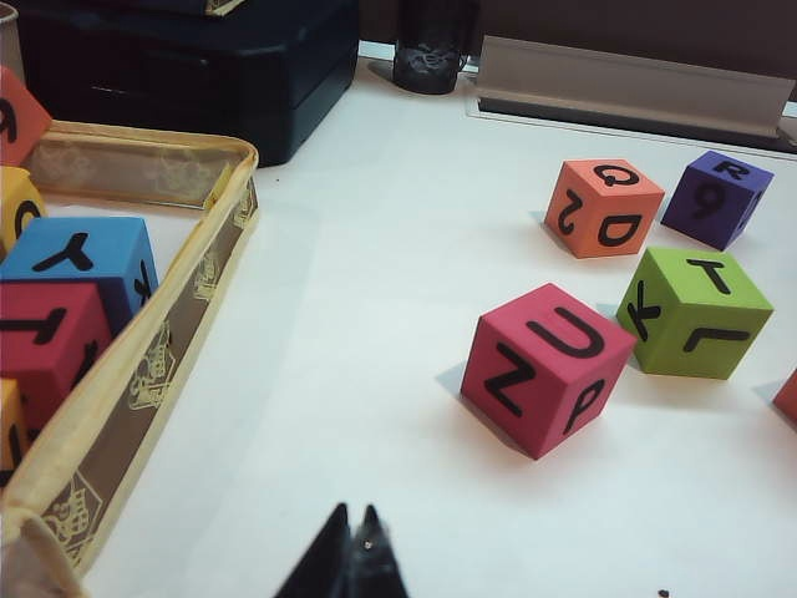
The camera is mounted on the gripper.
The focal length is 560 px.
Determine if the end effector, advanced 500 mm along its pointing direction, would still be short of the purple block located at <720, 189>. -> No
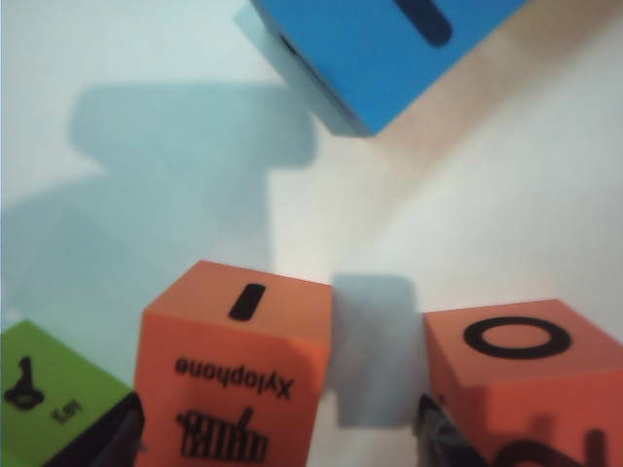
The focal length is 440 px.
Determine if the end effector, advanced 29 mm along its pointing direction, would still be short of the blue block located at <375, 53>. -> Yes
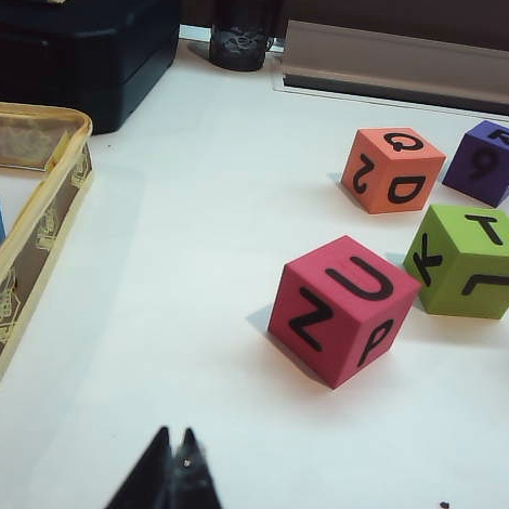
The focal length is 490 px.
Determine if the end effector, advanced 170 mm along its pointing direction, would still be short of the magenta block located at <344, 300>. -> No
